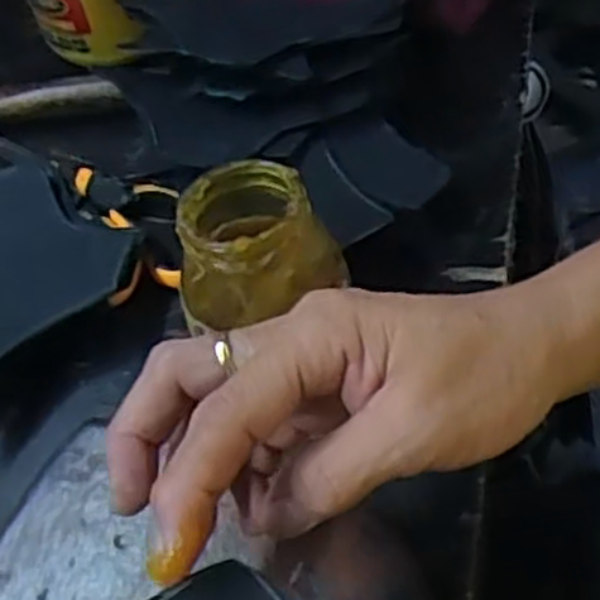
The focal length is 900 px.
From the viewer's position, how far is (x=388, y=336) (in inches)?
10.10

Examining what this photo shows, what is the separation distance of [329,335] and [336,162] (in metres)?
0.22

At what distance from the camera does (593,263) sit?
29.7 cm

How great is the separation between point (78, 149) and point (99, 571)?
285 millimetres

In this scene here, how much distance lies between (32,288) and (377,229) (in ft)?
0.54

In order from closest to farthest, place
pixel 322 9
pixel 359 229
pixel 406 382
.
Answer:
pixel 406 382, pixel 359 229, pixel 322 9

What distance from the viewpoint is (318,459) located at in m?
0.26

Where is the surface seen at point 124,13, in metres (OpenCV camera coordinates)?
(-0.101, -0.166, 0.548)

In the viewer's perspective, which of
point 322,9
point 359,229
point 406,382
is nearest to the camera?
point 406,382

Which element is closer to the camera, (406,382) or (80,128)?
(406,382)

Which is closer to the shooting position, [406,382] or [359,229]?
[406,382]

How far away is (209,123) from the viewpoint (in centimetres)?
47.0

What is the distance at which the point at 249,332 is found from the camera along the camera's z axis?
284mm

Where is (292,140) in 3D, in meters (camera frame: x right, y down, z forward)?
(-0.003, -0.080, 0.466)

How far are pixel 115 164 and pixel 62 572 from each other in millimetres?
262

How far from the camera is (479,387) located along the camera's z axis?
0.25 metres

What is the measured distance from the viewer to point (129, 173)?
50.4 centimetres

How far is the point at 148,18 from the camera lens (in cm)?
52.1

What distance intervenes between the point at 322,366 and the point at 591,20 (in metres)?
1.87

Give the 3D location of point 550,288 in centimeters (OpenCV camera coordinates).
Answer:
(8.0, -0.4, 28.2)

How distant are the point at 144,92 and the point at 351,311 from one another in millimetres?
281

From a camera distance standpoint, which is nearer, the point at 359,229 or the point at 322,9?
the point at 359,229

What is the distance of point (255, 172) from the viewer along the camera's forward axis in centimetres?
37.4
